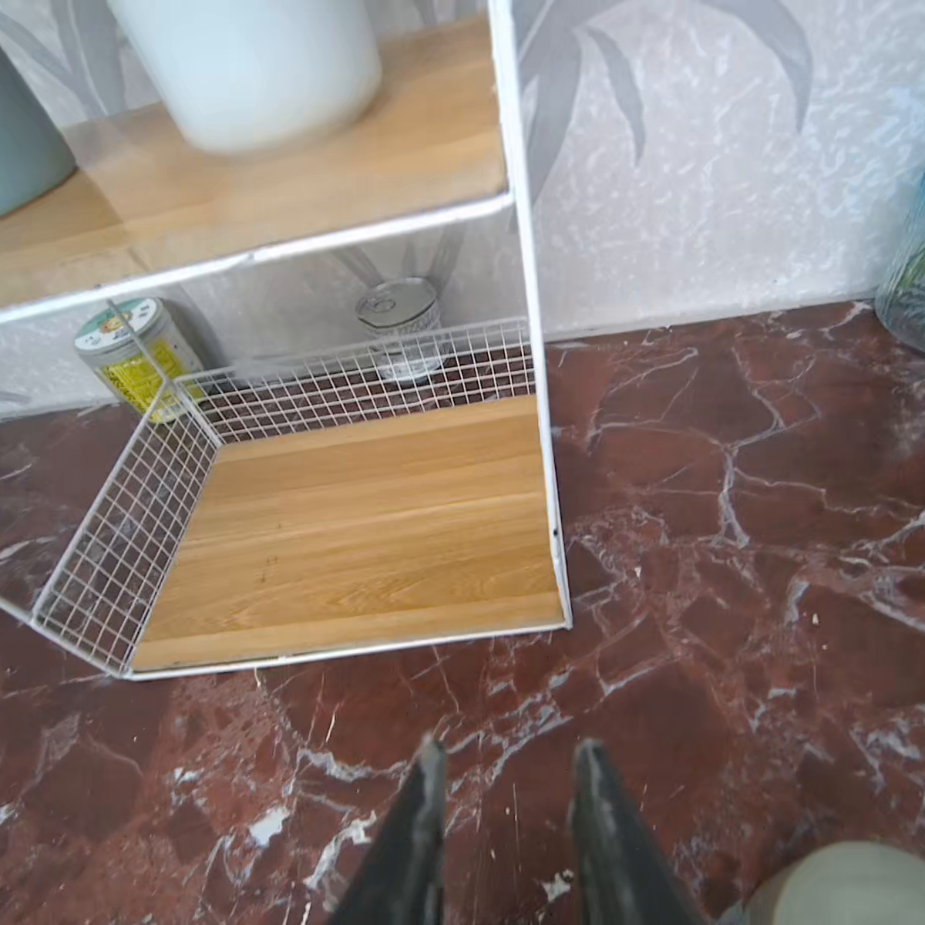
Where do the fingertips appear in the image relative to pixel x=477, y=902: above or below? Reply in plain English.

The fingertips appear above pixel x=477, y=902 in the image.

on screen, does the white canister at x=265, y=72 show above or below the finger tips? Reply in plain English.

In the image, the white canister at x=265, y=72 is above the finger tips.

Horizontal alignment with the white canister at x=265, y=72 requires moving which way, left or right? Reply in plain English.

To line up with the white canister at x=265, y=72, the gripper must shift left.

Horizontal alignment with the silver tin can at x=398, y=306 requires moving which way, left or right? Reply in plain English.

To line up with the silver tin can at x=398, y=306, the gripper must shift left.

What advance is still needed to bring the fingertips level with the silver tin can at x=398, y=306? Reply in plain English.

The gripper's remaining advance to be level with the silver tin can at x=398, y=306 is 41.9 cm.

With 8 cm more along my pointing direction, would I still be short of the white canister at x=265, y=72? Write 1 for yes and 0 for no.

1

